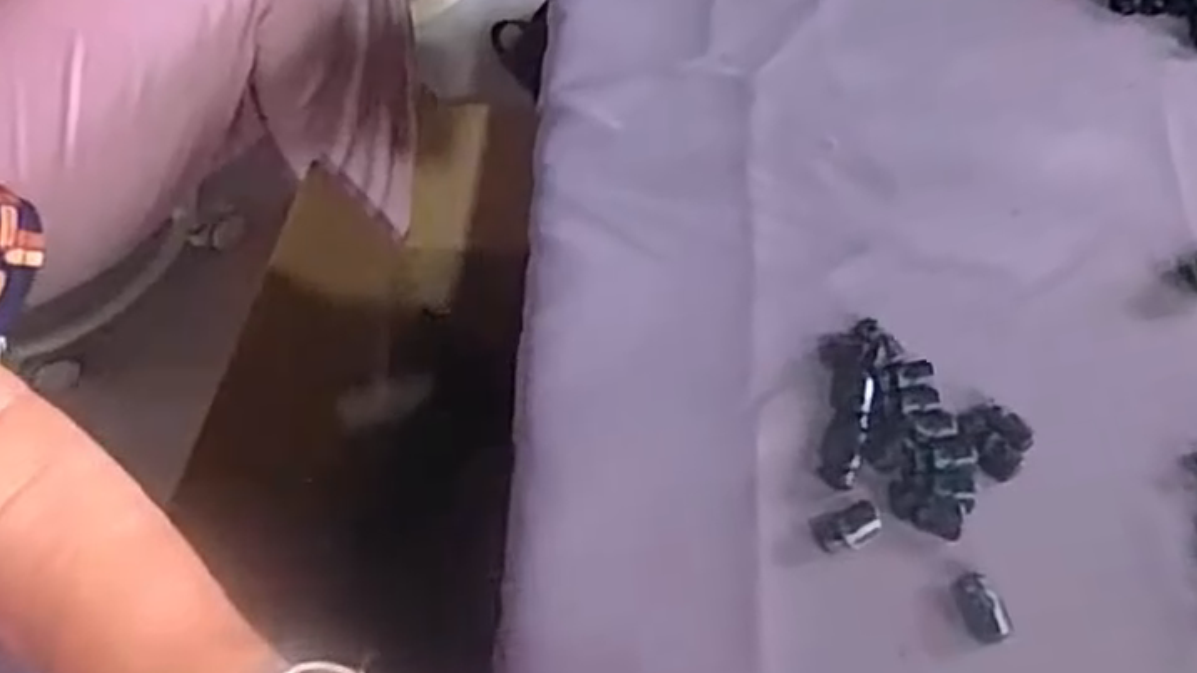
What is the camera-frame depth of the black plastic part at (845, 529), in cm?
34.3
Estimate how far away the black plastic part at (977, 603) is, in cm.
32.5
